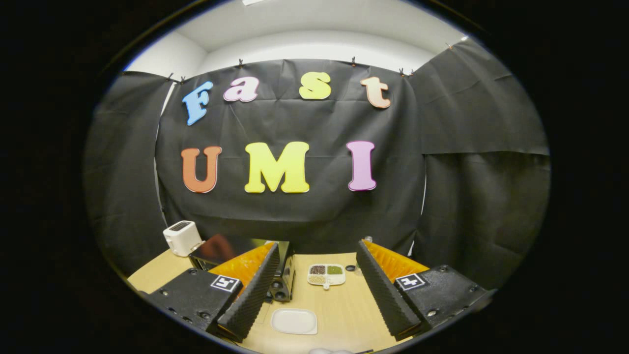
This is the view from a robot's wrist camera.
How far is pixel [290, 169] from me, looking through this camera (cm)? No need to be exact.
Approx. 83 cm
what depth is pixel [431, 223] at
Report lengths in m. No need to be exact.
Approx. 0.73 m
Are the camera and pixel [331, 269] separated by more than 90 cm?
No
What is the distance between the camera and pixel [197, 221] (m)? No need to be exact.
Approx. 0.75 m
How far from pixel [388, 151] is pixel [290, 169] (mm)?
Approx. 576 mm
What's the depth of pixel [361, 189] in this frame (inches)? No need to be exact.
Approx. 33 in
